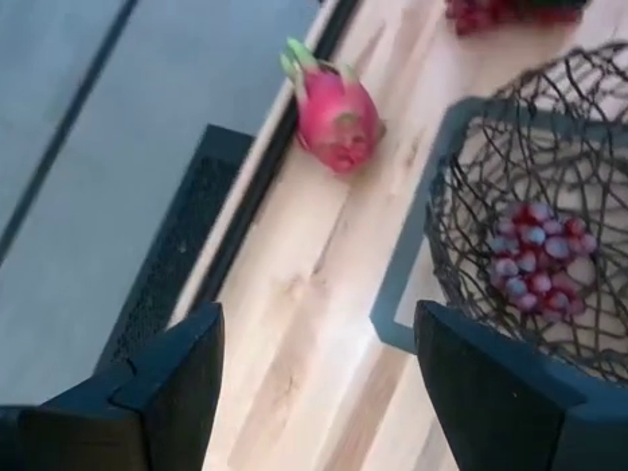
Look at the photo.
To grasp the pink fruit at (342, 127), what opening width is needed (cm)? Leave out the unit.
7.2
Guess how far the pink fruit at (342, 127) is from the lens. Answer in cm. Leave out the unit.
45.2
